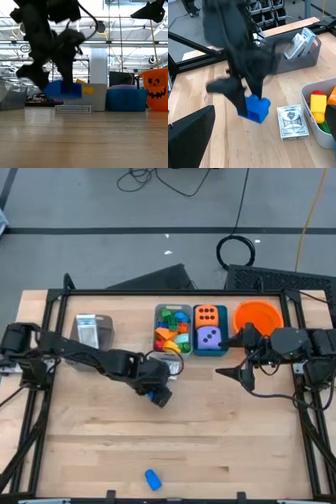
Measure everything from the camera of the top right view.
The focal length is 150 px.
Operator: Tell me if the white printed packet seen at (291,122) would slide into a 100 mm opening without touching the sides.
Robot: yep
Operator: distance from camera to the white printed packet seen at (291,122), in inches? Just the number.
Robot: 14.9
